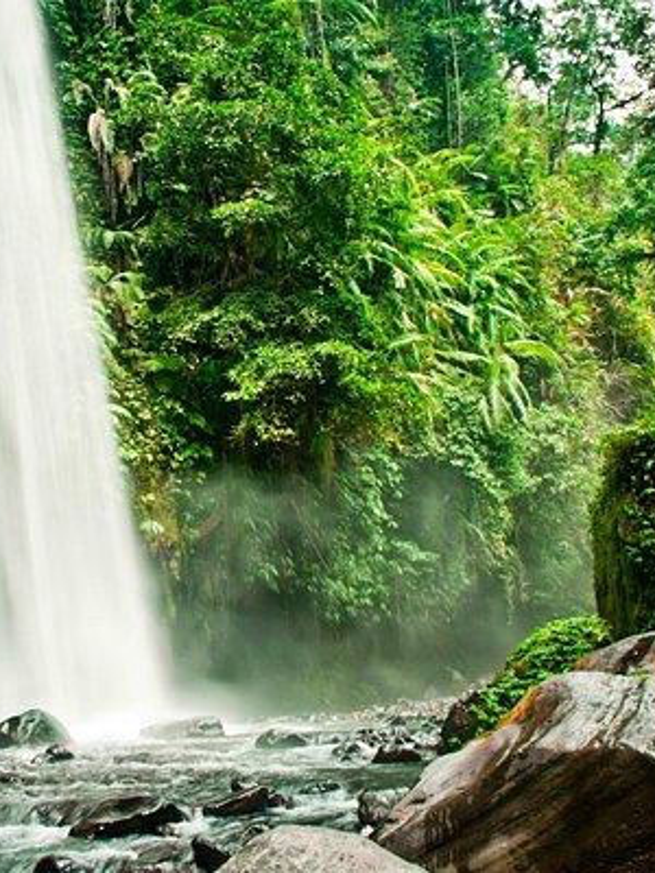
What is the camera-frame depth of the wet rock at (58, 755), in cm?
793.0
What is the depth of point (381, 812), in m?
5.24
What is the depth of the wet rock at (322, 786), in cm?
624.6
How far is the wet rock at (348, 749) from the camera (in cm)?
803.9
